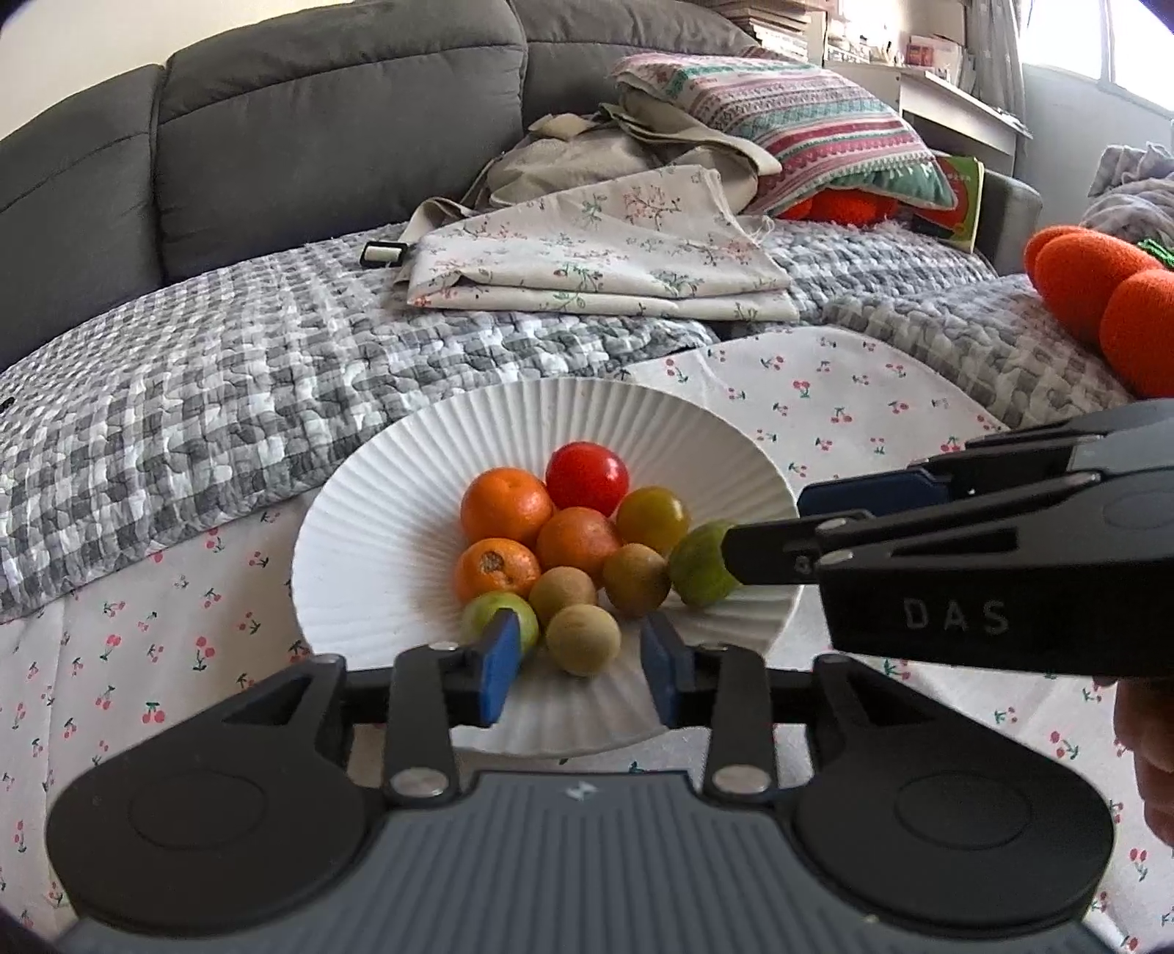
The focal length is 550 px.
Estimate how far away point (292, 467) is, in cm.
28.8
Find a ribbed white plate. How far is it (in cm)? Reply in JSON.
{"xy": [381, 528], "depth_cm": 24.4}
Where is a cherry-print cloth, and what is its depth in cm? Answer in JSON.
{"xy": [866, 396], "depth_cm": 33.4}
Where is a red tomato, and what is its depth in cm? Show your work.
Location: (587, 477)
Edges: (546, 470), (630, 485)
Size in pixels = √((630 − 546)² + (485 − 470)²) = 85 px
Physical size ≈ 3.9 cm
Distance = focal length × physical size ÷ size in pixels = 550 × 3.9 ÷ 85 = 25.2 cm
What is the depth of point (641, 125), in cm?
60.1
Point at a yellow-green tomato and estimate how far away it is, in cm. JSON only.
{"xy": [652, 517], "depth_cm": 22.8}
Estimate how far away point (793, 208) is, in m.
0.594
